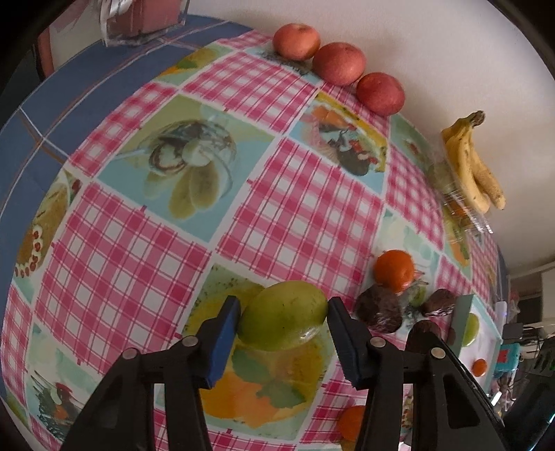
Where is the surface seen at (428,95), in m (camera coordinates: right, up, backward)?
(0.264, 0.267, -0.240)

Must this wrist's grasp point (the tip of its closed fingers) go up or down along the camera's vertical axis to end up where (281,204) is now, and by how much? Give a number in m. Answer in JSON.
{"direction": "up", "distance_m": 0.066}

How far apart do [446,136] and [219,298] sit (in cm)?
37.2

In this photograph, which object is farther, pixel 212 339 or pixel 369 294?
pixel 369 294

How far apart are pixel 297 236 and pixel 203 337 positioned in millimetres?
107

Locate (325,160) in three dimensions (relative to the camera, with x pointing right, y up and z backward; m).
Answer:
(0.042, 0.080, -0.190)

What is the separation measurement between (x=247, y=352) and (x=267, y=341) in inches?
1.66

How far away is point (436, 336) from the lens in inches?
4.95

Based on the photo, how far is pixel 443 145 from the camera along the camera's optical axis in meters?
0.225

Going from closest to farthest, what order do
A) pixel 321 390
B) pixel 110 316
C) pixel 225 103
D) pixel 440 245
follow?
pixel 110 316, pixel 321 390, pixel 225 103, pixel 440 245

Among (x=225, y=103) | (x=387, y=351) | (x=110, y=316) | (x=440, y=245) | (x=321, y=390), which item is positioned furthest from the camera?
(x=440, y=245)

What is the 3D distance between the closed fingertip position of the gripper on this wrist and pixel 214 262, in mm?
50

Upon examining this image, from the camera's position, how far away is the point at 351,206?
18.8 centimetres

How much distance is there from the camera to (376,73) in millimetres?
214

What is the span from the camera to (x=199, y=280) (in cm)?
13.1

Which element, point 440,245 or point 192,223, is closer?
point 192,223

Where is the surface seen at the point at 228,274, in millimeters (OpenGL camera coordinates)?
(-36, -20, -139)

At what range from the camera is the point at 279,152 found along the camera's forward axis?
0.175 m

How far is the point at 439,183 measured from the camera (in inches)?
9.51

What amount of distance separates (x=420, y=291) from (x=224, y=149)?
251 millimetres

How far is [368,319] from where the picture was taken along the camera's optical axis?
147mm

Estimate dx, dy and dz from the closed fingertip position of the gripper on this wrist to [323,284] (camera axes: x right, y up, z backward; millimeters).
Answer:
(33, 3, -31)

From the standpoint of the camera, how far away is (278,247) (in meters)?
0.156

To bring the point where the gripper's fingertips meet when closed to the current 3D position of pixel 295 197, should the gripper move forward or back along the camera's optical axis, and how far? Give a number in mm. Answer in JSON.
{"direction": "forward", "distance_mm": 40}

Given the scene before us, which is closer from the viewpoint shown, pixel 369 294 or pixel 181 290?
pixel 181 290

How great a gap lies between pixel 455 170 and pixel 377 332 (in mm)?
244

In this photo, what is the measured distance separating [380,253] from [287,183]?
4.31 inches
